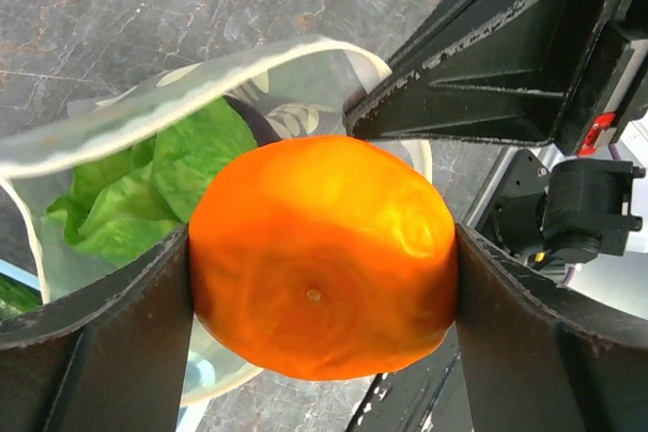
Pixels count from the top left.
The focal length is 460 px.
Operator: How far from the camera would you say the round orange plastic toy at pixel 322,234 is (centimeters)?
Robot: 11.4 cm.
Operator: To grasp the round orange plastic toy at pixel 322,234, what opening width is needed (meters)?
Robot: 0.070 m.
